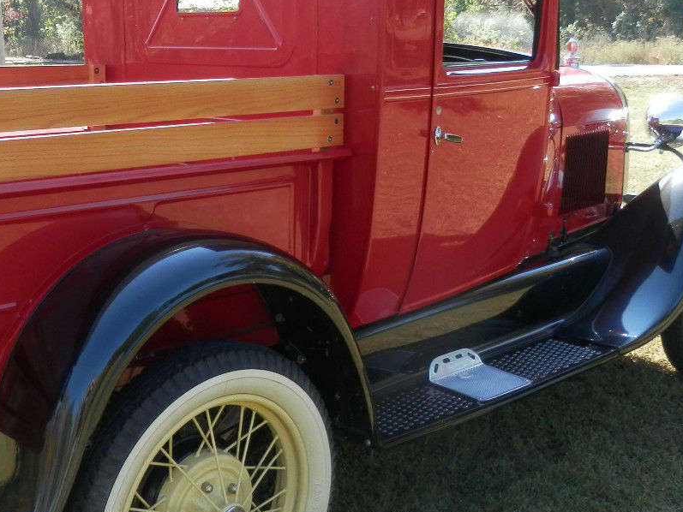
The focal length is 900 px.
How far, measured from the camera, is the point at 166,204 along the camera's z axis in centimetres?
227

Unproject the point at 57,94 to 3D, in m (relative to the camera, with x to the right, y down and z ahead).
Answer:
(-0.65, -0.37, 1.98)

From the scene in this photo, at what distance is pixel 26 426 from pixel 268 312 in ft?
2.78

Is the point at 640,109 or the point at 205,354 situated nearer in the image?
the point at 205,354

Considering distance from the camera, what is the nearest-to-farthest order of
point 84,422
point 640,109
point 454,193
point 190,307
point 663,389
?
point 84,422
point 190,307
point 454,193
point 663,389
point 640,109

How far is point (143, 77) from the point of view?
128 inches

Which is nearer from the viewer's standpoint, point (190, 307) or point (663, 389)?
point (190, 307)

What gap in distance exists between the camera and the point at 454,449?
3398 millimetres

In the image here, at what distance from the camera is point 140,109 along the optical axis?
2.16m

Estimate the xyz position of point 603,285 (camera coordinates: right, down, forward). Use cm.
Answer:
(101, 11, 365)

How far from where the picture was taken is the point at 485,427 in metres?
3.58

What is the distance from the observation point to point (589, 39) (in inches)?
1160

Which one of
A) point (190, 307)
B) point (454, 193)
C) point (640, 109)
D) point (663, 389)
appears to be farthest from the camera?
point (640, 109)

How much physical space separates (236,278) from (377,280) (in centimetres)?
85

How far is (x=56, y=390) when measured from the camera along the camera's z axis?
1.89 meters

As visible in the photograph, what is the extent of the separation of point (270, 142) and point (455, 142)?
77 centimetres

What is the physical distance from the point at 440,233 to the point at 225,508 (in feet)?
4.05

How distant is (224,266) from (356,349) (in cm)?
52

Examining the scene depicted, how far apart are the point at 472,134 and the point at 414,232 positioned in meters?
0.42

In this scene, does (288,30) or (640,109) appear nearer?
(288,30)

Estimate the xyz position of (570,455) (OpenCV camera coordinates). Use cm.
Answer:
(82, 72, 340)

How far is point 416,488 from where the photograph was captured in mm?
3114

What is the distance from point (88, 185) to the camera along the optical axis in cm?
205
